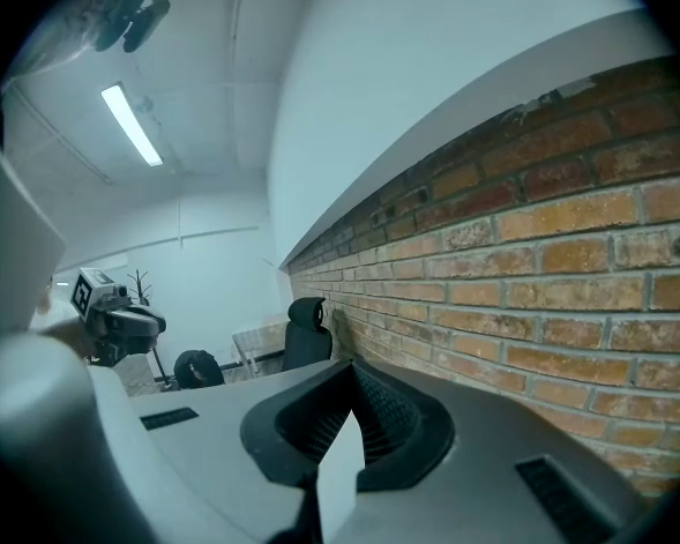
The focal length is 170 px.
Where along the depth axis is the spot at column 244, row 317, counting from the camera? Answer in m.
2.392 m
distance from camera to the spot at column 289, row 230? Answer in m.
1.180 m
Find the difference in distance from the camera, the spot at column 208, row 165 versus the spot at column 314, row 389. Answer in m.
2.095 m
